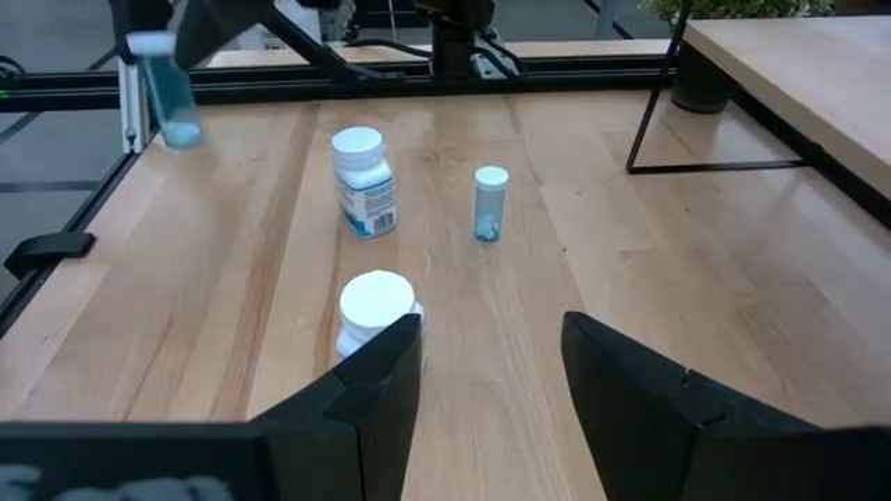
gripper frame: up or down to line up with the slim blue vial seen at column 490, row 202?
down
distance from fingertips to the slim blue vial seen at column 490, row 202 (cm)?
26.3 centimetres
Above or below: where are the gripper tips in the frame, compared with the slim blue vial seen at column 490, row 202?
below
